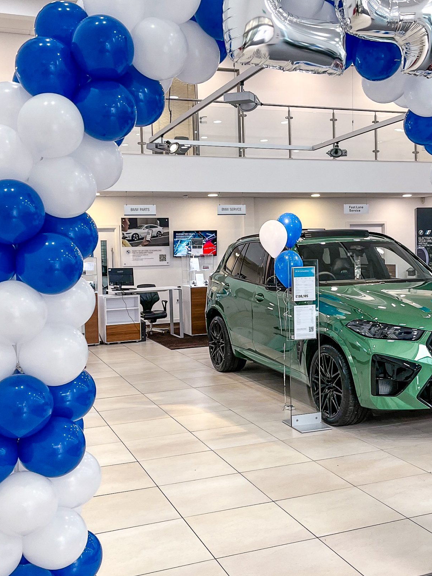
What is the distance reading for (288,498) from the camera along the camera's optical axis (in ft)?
13.0

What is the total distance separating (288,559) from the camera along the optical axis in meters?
3.20

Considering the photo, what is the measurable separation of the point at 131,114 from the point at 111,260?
1138 cm

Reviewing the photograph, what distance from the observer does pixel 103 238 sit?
13.2 m

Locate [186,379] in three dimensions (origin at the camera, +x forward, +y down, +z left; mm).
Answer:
(7847, 1054, 333)

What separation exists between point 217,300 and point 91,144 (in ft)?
18.0

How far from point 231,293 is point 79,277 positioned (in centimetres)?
503

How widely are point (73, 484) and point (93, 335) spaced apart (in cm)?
938

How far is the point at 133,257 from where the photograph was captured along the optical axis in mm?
13482

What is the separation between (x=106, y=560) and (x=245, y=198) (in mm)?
11237

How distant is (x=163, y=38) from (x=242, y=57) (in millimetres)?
255

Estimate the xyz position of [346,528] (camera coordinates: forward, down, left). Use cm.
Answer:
(352, 125, -69)

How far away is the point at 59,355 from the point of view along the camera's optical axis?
6.64 ft

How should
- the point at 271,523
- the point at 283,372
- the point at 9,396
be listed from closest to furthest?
1. the point at 9,396
2. the point at 271,523
3. the point at 283,372

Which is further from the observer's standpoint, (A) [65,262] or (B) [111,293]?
(B) [111,293]

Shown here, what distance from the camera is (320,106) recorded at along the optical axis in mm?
14412

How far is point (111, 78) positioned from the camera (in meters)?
2.08

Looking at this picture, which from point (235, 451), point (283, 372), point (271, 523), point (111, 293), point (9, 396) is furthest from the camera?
point (111, 293)

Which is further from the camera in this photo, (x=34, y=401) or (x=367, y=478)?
(x=367, y=478)

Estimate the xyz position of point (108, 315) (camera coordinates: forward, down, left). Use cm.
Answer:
(1134, 45, 177)

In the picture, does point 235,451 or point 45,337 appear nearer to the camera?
point 45,337

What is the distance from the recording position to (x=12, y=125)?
2052mm

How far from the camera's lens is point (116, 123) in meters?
2.04
